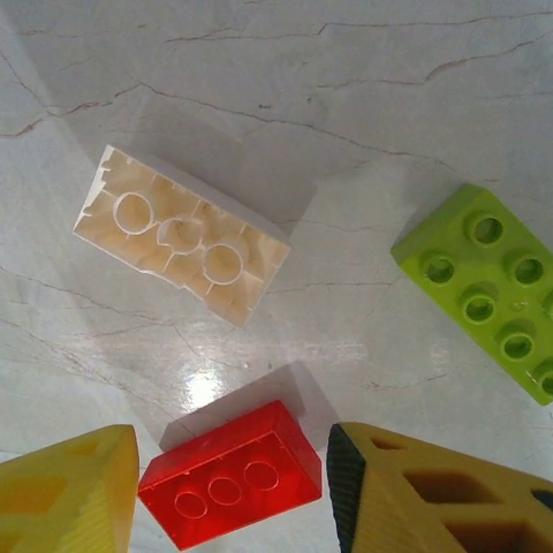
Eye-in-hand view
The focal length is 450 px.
Input: Still short of the cream lego located at (180, 236) after the jaws advance 3 cm straight ahead?
Output: Yes.
Input: What two moves in the plane normal to the approach direction would put the TCP in line with the cream lego located at (180, 236) in centimetres? Tell me briefly.
Output: Approximately 1.7 cm to the left and 2.0 cm up.
Input: I'm trying to aim at the green lego located at (502, 288) — tell me the sideways and up/down shift. Use centimetres. Tell me briefly.
Output: Approximately 7.7 cm to the right and 1.3 cm up.
Input: The red lego located at (232, 484): does the gripper go up or down in its camera picture to point straight at it? Tell me briefly.
Output: Down in the wrist-cam view.
Input: How far into the scene is the red lego located at (232, 484), counting from the camera in centimetres? Tell me briefly.
Output: Maybe 16.5 cm.
